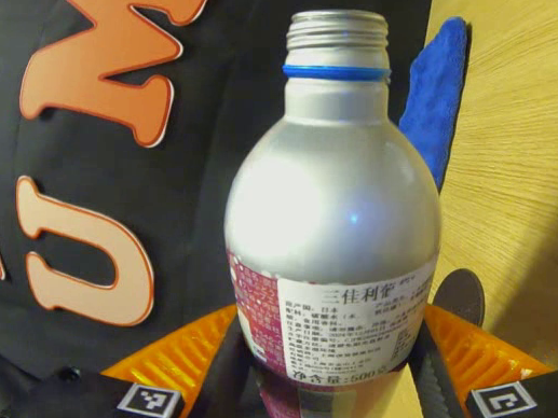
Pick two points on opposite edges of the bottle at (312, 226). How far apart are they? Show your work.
Real span ~ 5.7 cm
Endpoints: (225, 226), (438, 226)
Span in the image = 438 - 225 = 213 px
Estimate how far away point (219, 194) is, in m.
0.510
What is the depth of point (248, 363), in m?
0.110
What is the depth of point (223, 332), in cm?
11.0
